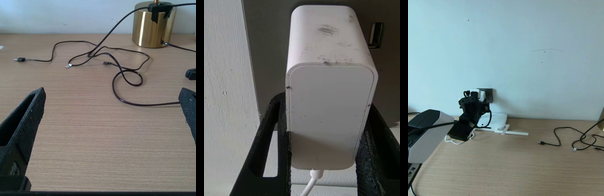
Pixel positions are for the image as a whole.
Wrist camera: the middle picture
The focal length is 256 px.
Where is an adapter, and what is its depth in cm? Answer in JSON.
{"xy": [327, 85], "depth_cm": 8.7}
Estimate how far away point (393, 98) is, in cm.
15.4
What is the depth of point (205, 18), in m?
0.133
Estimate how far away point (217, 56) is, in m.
0.147
